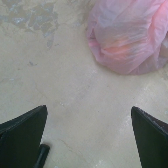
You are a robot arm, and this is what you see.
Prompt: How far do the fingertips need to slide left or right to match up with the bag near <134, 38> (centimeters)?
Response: It's 7.9 cm to the right.

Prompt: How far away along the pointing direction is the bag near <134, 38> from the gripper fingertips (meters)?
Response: Approximately 0.167 m.

